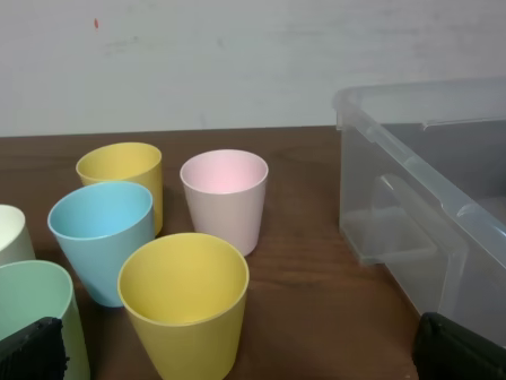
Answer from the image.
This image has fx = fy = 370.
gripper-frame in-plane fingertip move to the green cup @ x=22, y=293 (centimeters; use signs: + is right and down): -13, 8
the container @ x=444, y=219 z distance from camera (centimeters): 19
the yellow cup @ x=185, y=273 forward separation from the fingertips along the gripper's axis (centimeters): 14
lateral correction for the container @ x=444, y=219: right
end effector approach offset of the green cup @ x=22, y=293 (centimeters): 11
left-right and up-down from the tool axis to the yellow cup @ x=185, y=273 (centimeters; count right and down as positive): -3, 8
